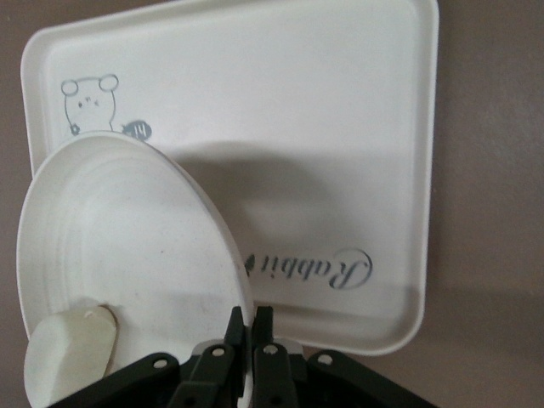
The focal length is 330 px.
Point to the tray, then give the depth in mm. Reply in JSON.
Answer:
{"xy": [297, 127], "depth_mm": 207}

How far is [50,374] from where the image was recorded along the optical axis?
0.173 metres

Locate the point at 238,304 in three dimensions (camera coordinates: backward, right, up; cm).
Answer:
(-16.2, -1.8, -4.9)

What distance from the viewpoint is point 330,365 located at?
106 mm

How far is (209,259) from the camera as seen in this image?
0.545 feet

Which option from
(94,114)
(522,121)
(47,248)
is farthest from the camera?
(94,114)

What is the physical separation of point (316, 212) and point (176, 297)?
0.098m

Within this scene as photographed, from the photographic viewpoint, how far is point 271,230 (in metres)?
0.222

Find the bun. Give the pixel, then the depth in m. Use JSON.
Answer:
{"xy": [69, 350], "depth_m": 0.178}

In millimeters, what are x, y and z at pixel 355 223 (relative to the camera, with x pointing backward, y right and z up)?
(-203, 50, -11)

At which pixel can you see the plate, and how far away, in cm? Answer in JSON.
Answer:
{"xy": [128, 230], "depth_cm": 18.7}

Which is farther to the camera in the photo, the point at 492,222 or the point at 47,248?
the point at 47,248

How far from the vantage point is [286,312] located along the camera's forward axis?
0.226m

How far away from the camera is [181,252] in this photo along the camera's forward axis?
17.3 cm

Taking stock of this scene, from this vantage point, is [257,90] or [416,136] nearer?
[416,136]

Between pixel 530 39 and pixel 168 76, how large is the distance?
8.51 inches

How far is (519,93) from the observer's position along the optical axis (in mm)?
168

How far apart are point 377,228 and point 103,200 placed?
16.3 centimetres

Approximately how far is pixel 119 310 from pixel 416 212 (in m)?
0.187

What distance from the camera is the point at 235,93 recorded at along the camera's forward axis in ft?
0.716
